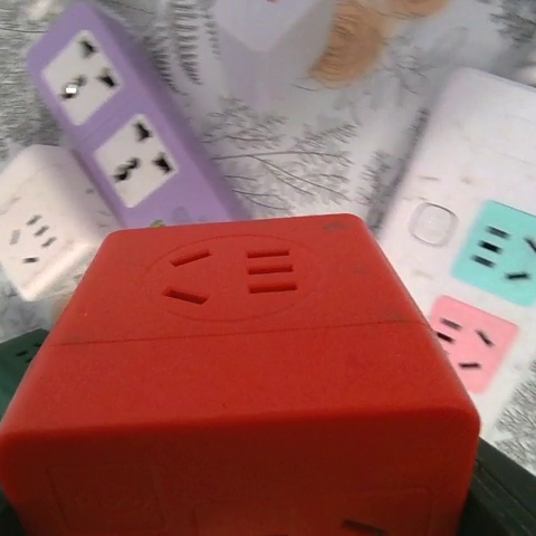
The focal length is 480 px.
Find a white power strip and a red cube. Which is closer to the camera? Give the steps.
White power strip: pixel (527, 166), depth ≈ 18.3 cm
Red cube: pixel (241, 404), depth ≈ 6.0 cm
Comparison: 6.0 < 18.3
Answer: red cube
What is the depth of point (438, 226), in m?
0.20
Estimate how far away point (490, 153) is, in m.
0.19
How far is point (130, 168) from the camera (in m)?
0.23
